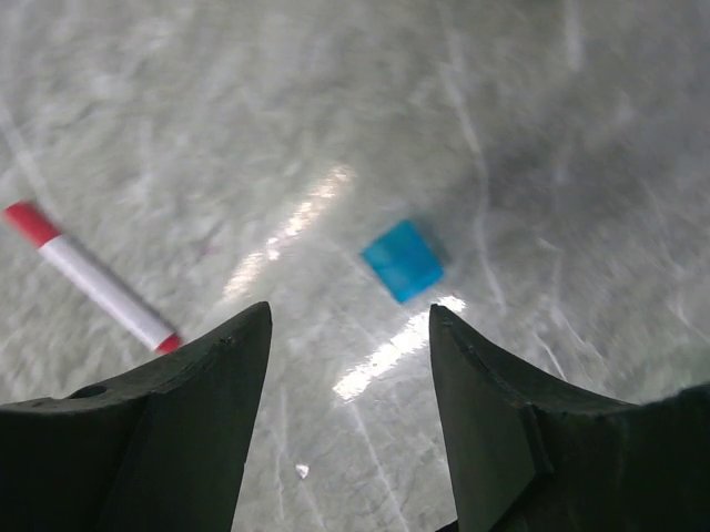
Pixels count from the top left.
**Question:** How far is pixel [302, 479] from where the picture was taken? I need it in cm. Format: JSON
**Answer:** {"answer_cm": 25}

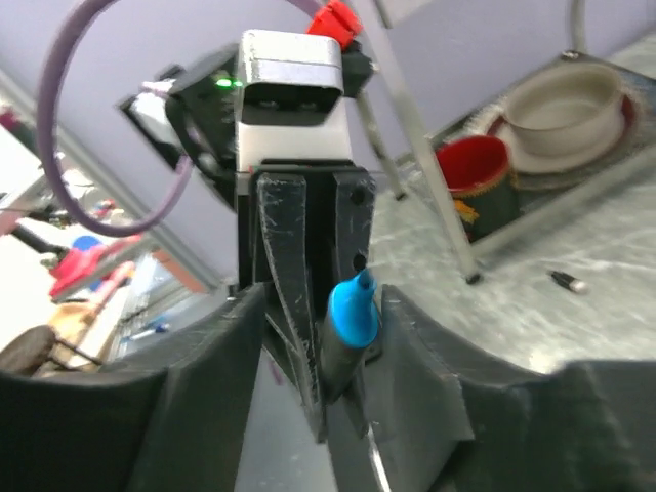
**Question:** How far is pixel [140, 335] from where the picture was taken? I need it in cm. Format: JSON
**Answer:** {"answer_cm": 87}

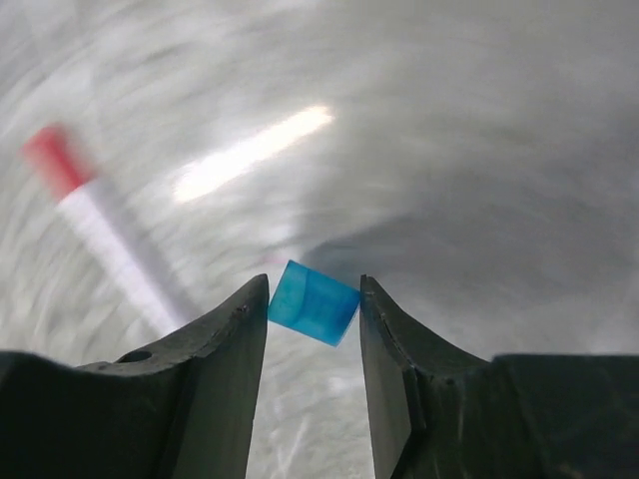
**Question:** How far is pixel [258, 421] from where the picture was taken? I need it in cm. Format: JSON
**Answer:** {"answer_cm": 21}

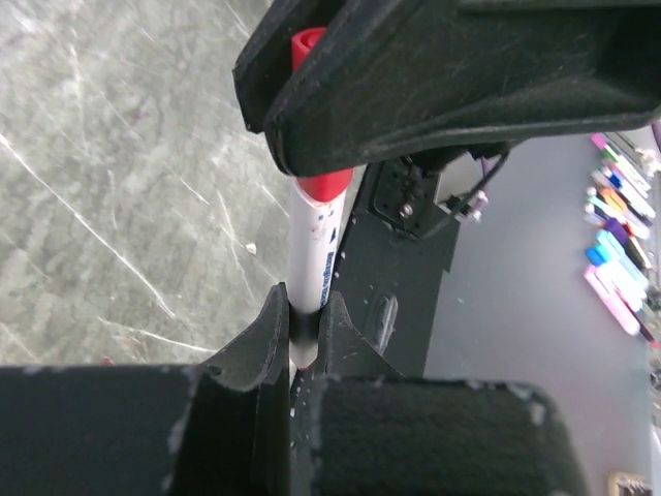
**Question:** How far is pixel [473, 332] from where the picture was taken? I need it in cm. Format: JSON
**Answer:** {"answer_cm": 42}

